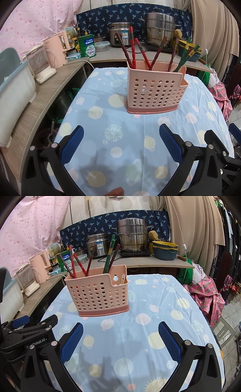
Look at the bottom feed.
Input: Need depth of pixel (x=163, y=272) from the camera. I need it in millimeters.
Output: Estimated at 735 millimeters.
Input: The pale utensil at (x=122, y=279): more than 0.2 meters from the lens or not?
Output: Yes.
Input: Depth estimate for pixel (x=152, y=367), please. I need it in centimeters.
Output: 16.4 centimeters.
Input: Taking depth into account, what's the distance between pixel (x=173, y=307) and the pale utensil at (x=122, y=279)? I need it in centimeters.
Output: The distance is about 20.8 centimeters.
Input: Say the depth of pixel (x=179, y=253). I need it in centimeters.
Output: The camera is 88.0 centimeters from pixel (x=179, y=253).
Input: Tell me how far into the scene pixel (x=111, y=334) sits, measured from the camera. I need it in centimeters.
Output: I'd say 25.0 centimeters.
